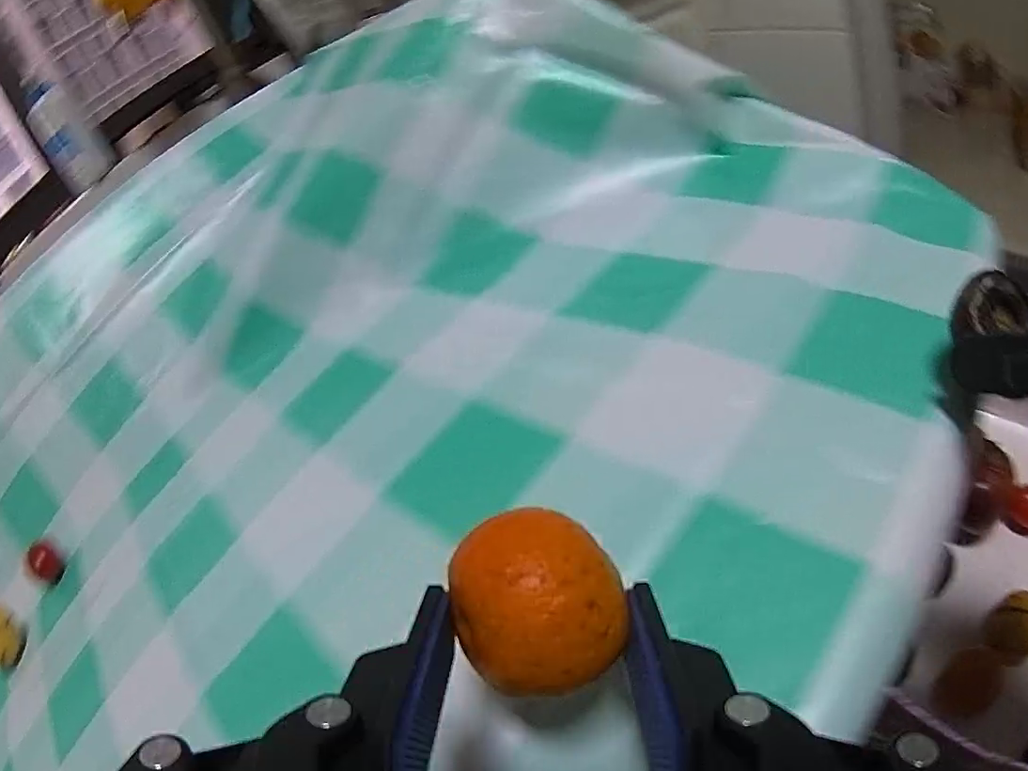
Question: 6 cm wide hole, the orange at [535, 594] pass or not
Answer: Yes.

